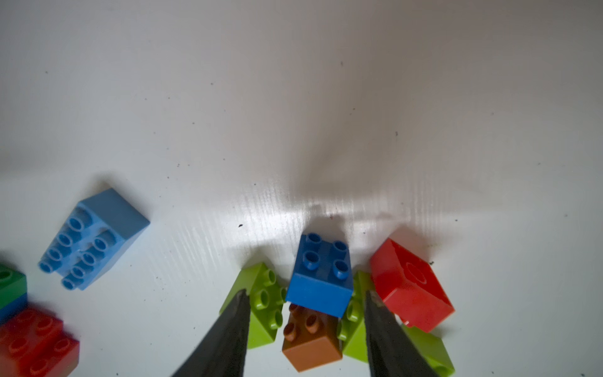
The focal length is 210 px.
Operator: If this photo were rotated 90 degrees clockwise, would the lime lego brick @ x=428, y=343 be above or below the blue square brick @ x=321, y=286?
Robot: Below.
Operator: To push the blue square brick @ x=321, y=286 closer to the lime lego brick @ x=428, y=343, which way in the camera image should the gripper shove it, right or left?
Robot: Right.
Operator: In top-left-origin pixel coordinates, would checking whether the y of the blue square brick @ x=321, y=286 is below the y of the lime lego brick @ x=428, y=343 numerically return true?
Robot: Yes.
